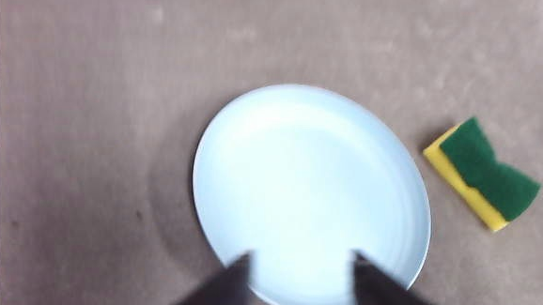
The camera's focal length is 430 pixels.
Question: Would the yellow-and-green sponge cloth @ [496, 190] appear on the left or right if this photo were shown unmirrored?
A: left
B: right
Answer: B

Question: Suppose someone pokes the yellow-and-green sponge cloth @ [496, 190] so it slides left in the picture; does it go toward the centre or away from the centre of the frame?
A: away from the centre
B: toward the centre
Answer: B

